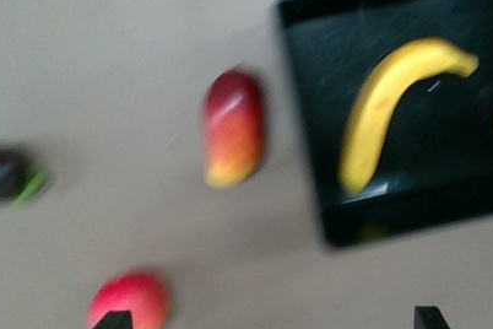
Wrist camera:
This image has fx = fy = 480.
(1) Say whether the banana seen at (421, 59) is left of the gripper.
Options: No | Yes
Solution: No
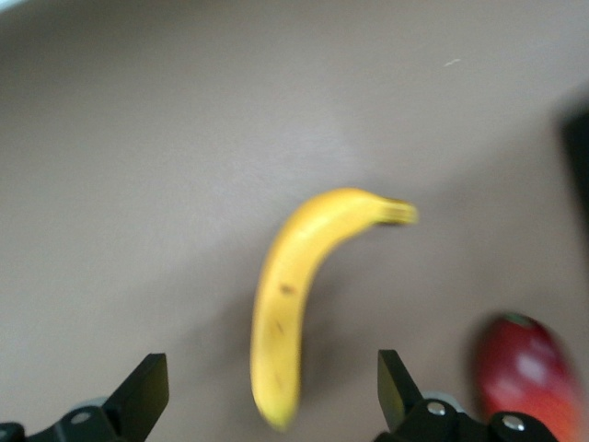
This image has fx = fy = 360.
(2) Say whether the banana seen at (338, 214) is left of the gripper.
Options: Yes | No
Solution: No
